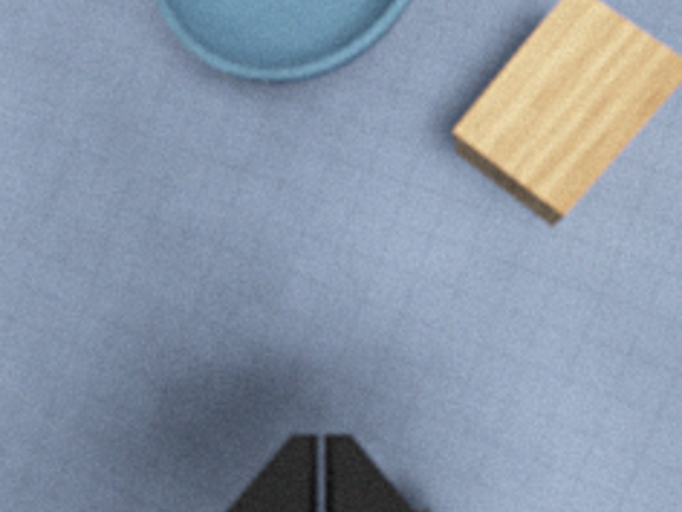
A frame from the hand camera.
- So how far away from us is point (85, 85) in this picture in centimetres?
- 24.1 cm
- Depth reading at point (117, 120) in centimetres?
- 23.7 cm
- What's the length of the vector from point (140, 108) to the block at (567, 105) in centimetres?
- 14.6 cm
- Camera-to-block at (567, 105) range in centimetres?
- 18.3 cm
